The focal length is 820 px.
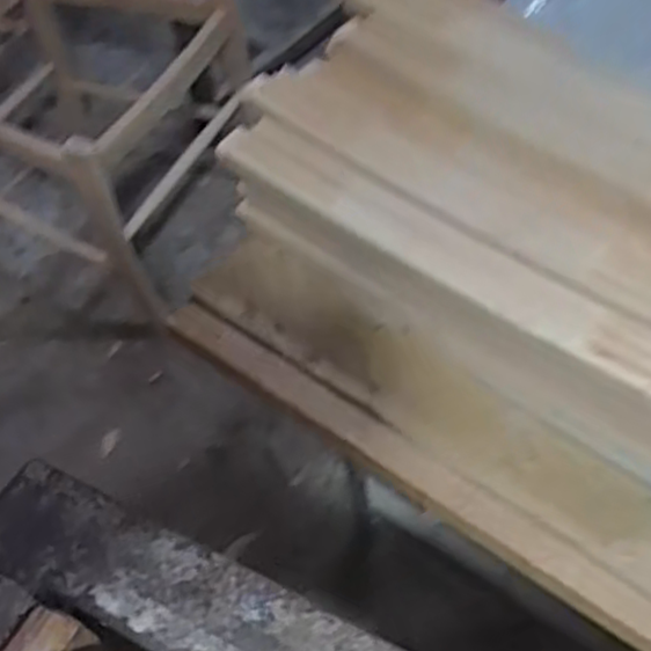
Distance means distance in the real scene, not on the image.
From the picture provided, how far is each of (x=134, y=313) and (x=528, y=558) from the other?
1176 mm

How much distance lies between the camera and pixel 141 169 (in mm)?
1707

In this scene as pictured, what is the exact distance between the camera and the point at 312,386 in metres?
0.593

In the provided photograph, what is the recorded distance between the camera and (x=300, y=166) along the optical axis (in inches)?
23.94

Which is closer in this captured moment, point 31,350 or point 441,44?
point 441,44

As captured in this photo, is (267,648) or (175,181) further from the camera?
(175,181)

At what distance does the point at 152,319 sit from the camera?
158.8 cm

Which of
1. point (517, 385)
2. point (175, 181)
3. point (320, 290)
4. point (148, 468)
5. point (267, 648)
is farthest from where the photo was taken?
point (175, 181)

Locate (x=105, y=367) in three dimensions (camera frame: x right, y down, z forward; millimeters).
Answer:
(-389, 76, 1499)

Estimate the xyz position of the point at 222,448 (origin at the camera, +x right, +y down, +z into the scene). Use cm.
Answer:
(-17.4, 21.2, 142.6)

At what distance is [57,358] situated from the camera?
1507 mm

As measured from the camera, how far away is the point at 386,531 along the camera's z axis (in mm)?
1291

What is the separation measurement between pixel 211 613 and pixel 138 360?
1102 millimetres

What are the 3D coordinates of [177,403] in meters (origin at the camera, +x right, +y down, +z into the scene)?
(-0.258, 0.138, 1.472)

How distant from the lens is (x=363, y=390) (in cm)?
58.9

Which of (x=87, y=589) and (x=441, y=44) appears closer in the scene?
(x=87, y=589)

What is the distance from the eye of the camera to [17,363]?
4.966ft

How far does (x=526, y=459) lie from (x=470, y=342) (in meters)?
0.091

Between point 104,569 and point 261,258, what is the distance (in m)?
0.286

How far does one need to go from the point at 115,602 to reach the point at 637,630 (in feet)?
1.016

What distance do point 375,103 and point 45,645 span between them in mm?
435

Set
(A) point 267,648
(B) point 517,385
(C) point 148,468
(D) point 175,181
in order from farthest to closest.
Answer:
(D) point 175,181 > (C) point 148,468 > (B) point 517,385 > (A) point 267,648

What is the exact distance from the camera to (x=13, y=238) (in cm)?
167.0
